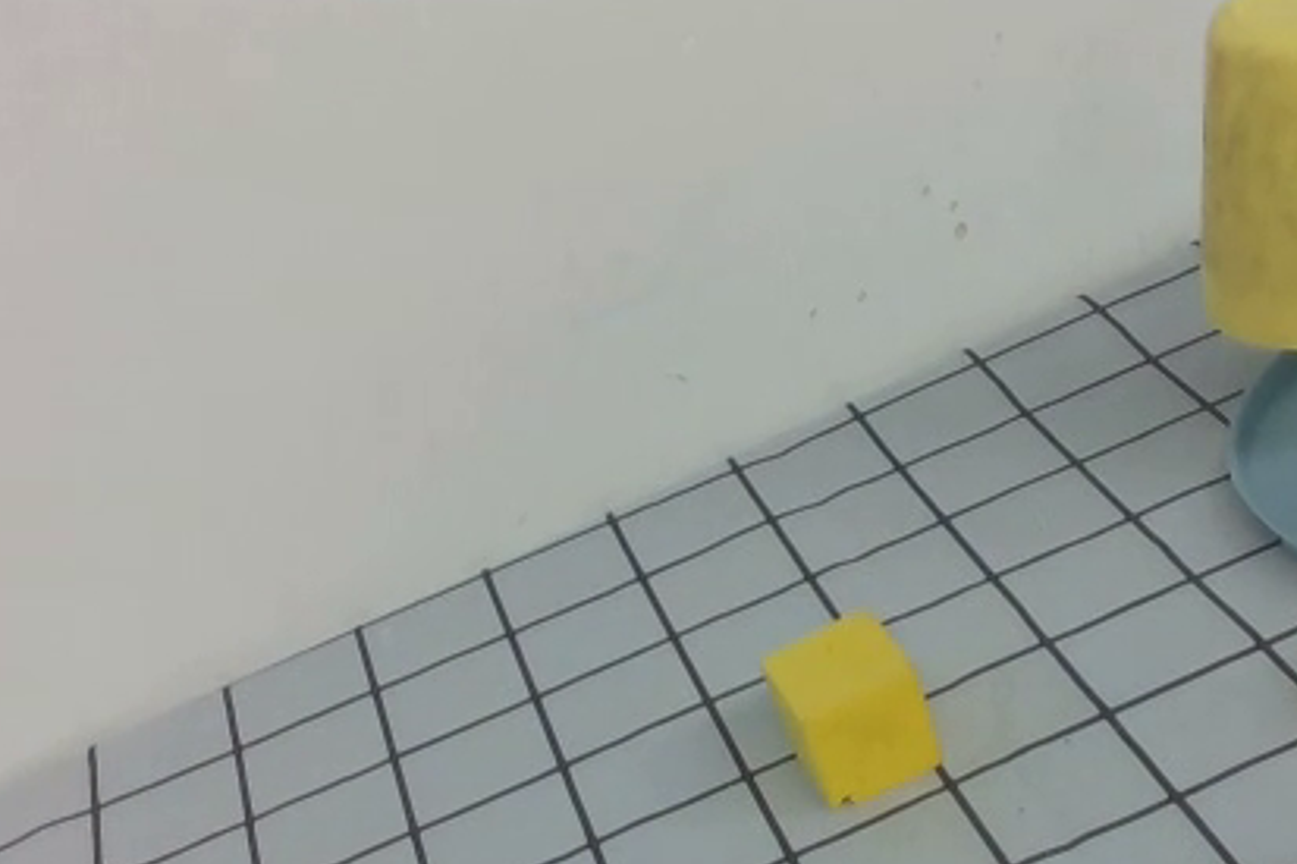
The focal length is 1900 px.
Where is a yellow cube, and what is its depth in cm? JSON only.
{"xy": [849, 695], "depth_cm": 51.2}
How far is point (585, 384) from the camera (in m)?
0.670
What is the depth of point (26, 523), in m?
0.620
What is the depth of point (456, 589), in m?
0.681
